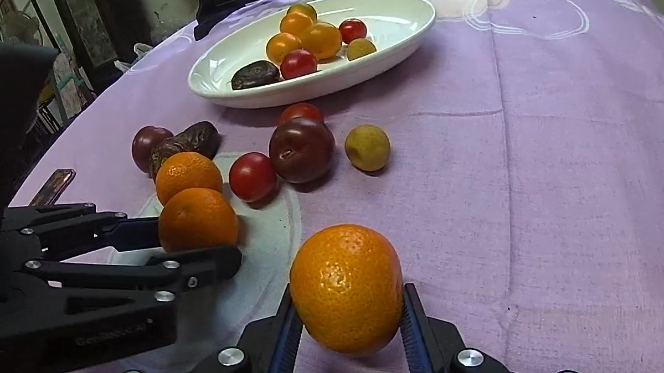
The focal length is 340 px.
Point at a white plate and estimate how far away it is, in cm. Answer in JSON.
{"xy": [397, 18], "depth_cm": 33.1}
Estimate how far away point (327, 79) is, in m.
0.224
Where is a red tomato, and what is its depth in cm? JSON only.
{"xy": [252, 173], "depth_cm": 19.2}
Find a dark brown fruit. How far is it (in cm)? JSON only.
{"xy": [301, 146], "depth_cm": 18.4}
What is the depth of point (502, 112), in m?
0.208
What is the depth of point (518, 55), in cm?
24.8
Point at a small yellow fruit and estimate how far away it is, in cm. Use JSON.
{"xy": [366, 146], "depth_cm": 18.7}
